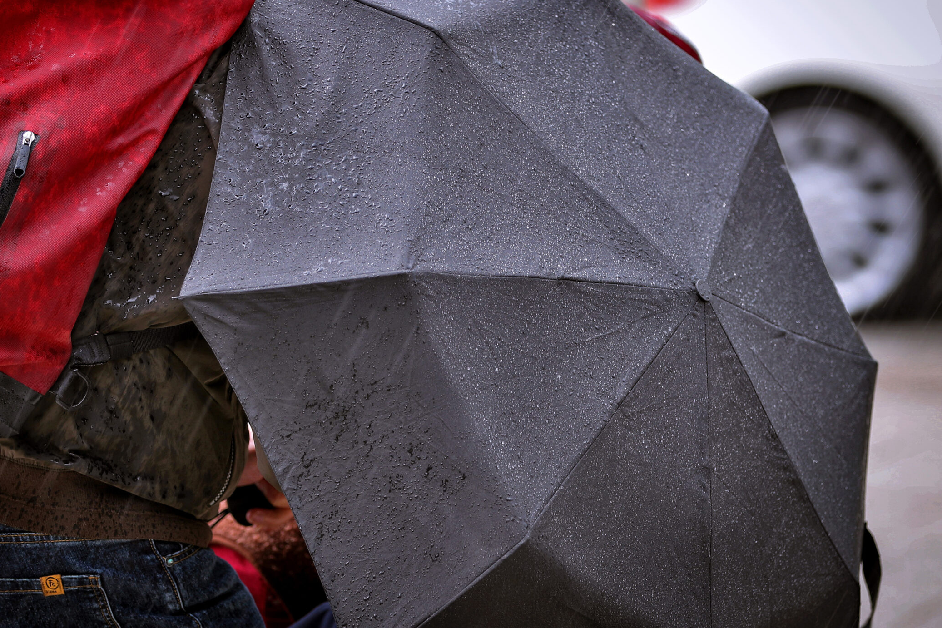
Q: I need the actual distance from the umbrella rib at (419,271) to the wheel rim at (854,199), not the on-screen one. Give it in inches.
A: 87.5 inches
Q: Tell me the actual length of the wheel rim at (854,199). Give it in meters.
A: 0.432 meters
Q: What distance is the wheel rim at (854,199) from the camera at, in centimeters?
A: 316.1 centimeters
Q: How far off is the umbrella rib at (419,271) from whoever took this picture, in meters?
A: 1.193 meters
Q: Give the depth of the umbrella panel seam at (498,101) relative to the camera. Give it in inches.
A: 51.6 inches
